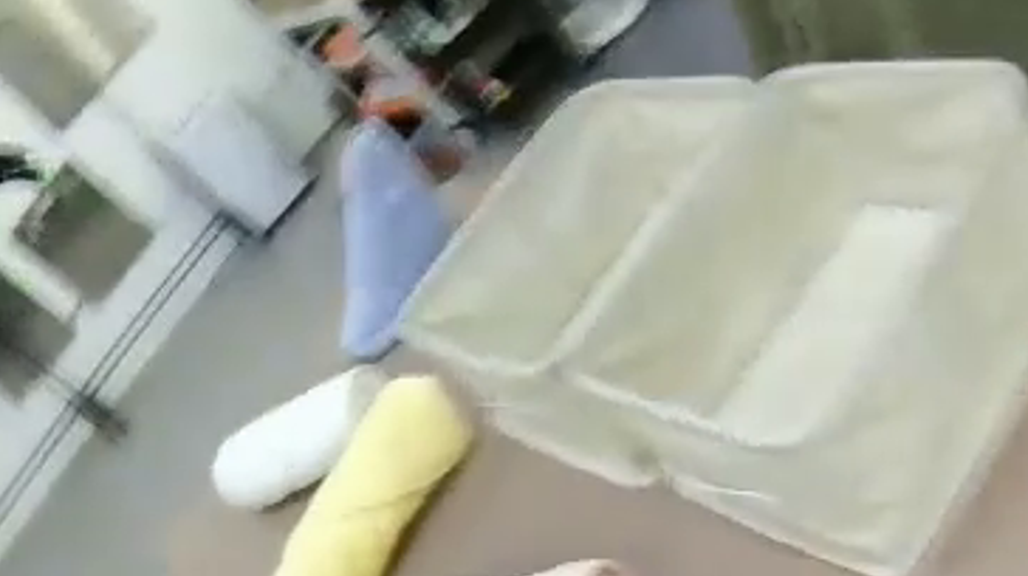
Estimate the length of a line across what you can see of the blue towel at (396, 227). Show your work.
Actual size ≈ 20.6 cm
Opposite edges: (396, 134), (396, 326)
Apparent size = 326 - 134 = 192 px
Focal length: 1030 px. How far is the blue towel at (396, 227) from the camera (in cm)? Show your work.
Distance from the camera = focal length * actual size / apparent size = 1030 * 20.6 / 192 = 110.5 cm
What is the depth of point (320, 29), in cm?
360.3
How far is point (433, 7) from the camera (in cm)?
330.5
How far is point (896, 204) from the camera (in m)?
0.71
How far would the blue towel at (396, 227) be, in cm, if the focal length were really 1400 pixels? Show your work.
Distance from the camera = focal length * actual size / apparent size = 1400 * 20.6 / 192 = 150.2 cm
